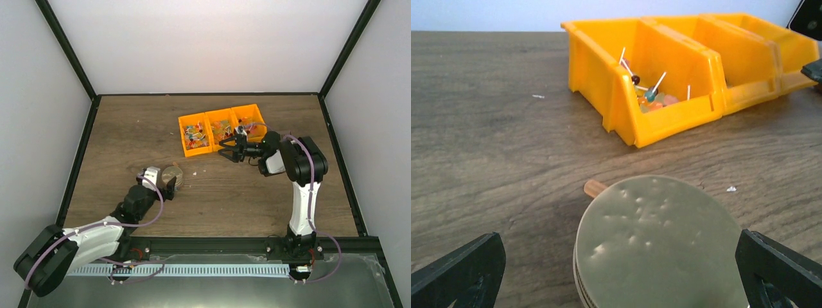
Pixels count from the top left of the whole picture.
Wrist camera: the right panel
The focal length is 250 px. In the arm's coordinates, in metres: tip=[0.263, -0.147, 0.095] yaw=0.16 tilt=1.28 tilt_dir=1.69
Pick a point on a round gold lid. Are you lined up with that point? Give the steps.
Round gold lid: pixel (658, 243)
Spot straight below the gripper: (616, 265)
Gap right in the picture: about 0.019 m
Gap up in the picture: about 0.011 m
Picture right, in the arm's axes = (cos(yaw), sin(yaw)) = (cos(0.16), sin(0.16)) = (0.987, 0.159)
Picture up, in the arm's axes = (-sin(yaw), cos(yaw)) = (-0.159, 0.987)
Move = gap right * picture right + gap up * picture up = 0.019 * (0.987, 0.159) + 0.011 * (-0.159, 0.987) = (0.017, 0.014) m
New position = tip + move = (0.263, -0.147) + (0.017, 0.014) = (0.280, -0.133) m
Distance to move = sqrt(0.017^2 + 0.014^2) = 0.022 m
Lined up (within 0.02 m)? 0.022 >= 0.02, so no
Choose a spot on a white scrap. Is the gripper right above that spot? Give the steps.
White scrap: pixel (731, 188)
Spot straight below the gripper: (616, 265)
Gap right in the picture: about 0.119 m
Gap up in the picture: about 0.111 m
Picture right, in the arm's axes = (cos(yaw), sin(yaw)) = (cos(0.16), sin(0.16)) = (0.987, 0.159)
Picture up, in the arm's axes = (-sin(yaw), cos(yaw)) = (-0.159, 0.987)
Move = gap right * picture right + gap up * picture up = 0.119 * (0.987, 0.159) + 0.111 * (-0.159, 0.987) = (0.100, 0.128) m
New position = tip + move = (0.263, -0.147) + (0.100, 0.128) = (0.363, -0.019) m
Distance to move = sqrt(0.100^2 + 0.128^2) = 0.162 m
Lined up (within 0.02 m)? 0.162 >= 0.02, so no
